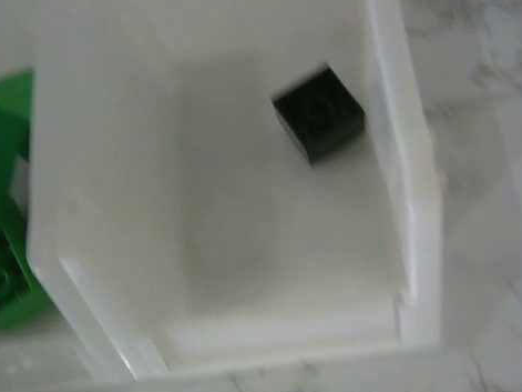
how wide would u say the small black lego at x=320, y=116 is
(Unit: cm) Round it.

Approximately 3 centimetres.

Please report the distance between the lens and the small black lego at x=320, y=116. (Unit: cm) Round it.

Approximately 20 centimetres.

